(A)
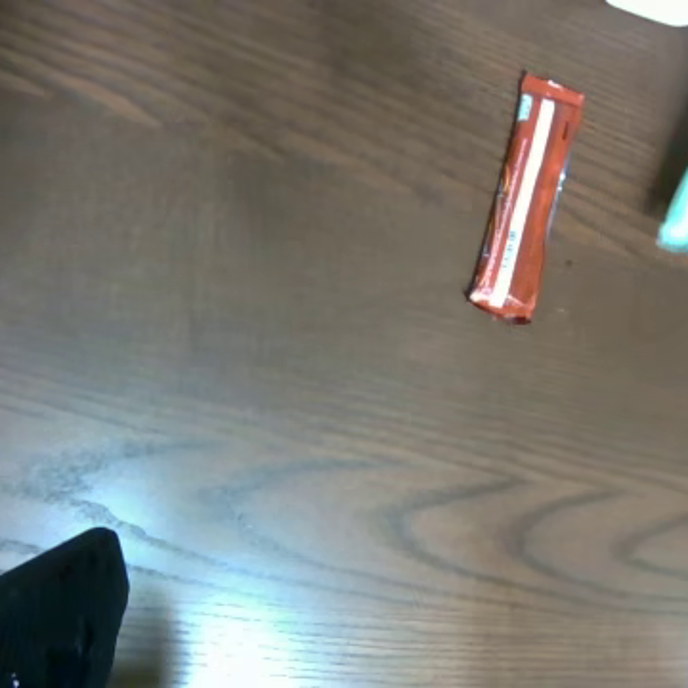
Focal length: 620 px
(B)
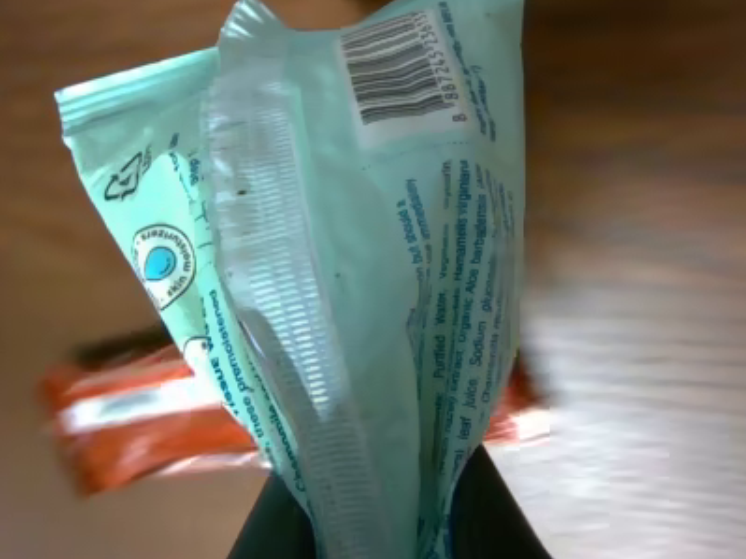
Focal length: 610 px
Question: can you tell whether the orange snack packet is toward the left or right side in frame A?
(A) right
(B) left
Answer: A

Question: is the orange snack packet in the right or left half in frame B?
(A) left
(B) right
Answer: A

